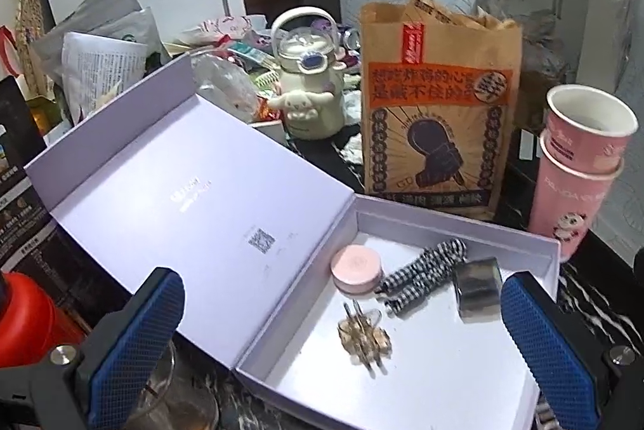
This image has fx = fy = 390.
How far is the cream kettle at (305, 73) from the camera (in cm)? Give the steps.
Real span ≈ 9.0 cm
Edge pixels: (280, 73), (343, 73)
Span in pixels = 343 - 280 = 63 px
Distance from the camera = focal length * real span / span in pixels = 390 * 9.0 / 63 = 55.7 cm
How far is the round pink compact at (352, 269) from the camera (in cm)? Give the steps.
Real span ≈ 5.0 cm
Edge pixels: (331, 269), (381, 269)
Span in pixels = 381 - 331 = 50 px
Distance from the camera = focal length * real span / span in pixels = 390 * 5.0 / 50 = 39.0 cm
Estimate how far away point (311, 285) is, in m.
0.357
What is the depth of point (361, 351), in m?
0.316
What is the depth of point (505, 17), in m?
1.918
